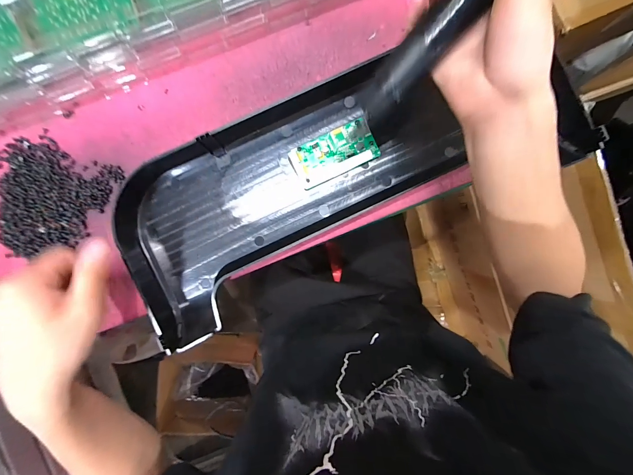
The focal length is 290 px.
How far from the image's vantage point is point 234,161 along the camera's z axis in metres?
0.33

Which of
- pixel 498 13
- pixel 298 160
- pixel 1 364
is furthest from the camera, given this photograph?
pixel 298 160

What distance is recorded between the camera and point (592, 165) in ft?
1.18

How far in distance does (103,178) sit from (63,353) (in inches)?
7.68

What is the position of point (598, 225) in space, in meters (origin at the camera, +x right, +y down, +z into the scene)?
(0.369, -0.016, 0.378)

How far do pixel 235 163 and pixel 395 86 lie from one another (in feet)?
0.61

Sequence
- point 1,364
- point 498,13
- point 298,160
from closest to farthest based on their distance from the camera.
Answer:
point 498,13
point 1,364
point 298,160

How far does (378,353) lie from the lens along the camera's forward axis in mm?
392

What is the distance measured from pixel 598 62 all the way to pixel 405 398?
4.856ft

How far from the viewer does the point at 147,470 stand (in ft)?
1.05

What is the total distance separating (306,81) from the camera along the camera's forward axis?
33.6 centimetres

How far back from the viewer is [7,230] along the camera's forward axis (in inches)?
12.43

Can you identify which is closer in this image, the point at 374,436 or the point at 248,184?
the point at 374,436

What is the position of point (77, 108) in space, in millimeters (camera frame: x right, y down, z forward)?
(-271, -146, 326)

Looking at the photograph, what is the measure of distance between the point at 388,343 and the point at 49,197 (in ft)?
1.48

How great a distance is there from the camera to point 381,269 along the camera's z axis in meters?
0.60

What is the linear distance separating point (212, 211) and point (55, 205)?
0.562 ft

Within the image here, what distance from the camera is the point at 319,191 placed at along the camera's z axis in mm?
333

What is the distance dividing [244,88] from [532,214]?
0.32 meters

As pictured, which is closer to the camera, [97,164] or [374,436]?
[374,436]

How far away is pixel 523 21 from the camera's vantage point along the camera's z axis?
6.79 inches

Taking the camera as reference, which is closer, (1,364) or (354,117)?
(1,364)

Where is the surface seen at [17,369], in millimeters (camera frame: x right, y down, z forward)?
(-225, 99, 217)
